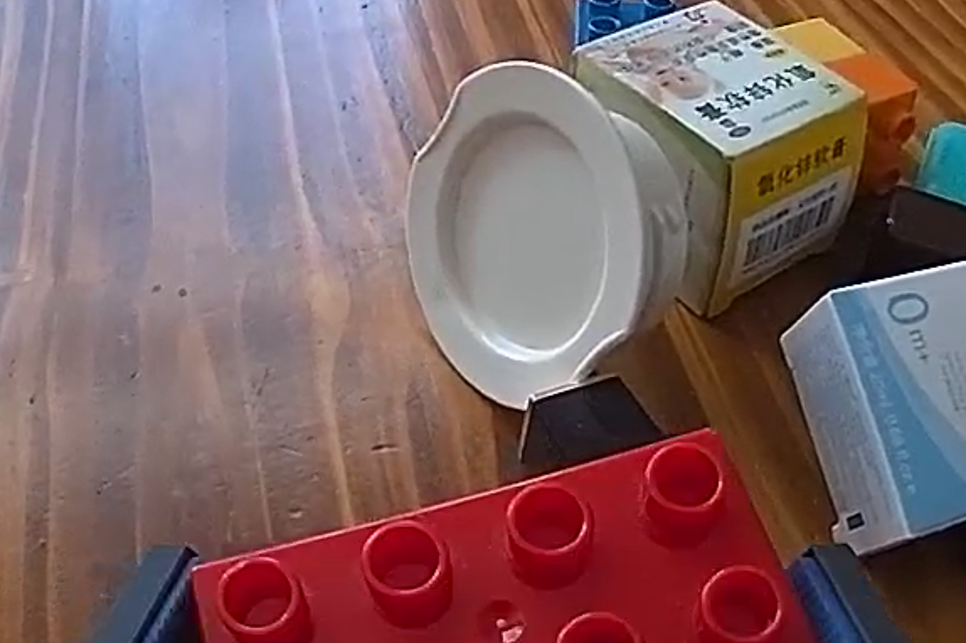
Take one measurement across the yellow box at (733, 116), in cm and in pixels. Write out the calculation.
Real span: about 6.3 cm
Edges: (682, 9), (801, 258)
Apparent span = sqrt((801 - 682)^2 + (258 - 9)^2) = 276 px
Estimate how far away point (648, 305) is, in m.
0.181
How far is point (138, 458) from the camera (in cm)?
19.8
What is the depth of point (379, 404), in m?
0.208
